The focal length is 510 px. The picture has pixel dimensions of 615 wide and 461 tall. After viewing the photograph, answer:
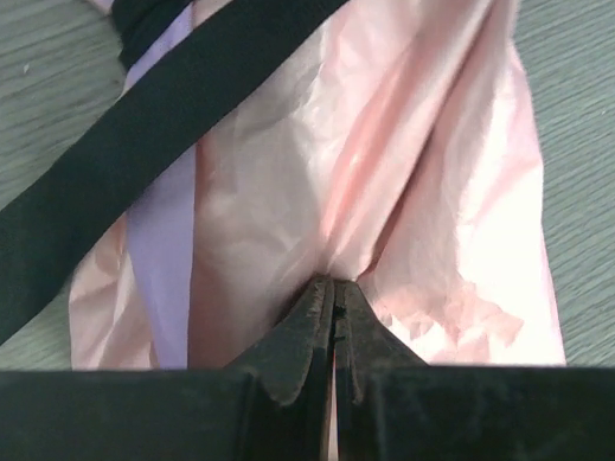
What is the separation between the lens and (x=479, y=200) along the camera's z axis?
131 millimetres

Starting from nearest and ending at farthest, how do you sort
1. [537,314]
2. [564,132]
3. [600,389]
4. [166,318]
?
[600,389] → [166,318] → [537,314] → [564,132]

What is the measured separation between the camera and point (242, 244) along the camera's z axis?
12.2cm

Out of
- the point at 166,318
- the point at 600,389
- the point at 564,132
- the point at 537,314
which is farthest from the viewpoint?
the point at 564,132

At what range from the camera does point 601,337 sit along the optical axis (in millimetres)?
184

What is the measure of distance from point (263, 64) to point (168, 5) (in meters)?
0.033

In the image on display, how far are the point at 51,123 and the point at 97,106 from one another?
0.042 feet

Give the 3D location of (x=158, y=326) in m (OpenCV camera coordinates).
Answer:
(-0.034, 0.022, 0.120)

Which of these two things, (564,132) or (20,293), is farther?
(564,132)

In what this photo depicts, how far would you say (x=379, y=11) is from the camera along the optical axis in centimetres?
12.4

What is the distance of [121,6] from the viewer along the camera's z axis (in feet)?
0.454

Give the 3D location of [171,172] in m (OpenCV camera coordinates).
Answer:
(-0.033, -0.014, 0.125)

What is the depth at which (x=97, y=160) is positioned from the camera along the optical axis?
133 mm

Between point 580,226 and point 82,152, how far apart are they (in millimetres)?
164

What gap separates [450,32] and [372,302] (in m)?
0.073

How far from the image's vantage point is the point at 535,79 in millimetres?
173

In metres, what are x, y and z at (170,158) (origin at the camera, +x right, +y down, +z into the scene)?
(-0.033, -0.017, 0.126)

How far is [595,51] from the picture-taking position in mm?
178

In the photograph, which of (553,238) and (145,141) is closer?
(145,141)

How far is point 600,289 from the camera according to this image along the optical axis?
18.3 centimetres

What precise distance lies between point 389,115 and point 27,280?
0.103 metres

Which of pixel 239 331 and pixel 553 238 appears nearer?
pixel 239 331

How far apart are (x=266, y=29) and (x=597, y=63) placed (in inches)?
5.04
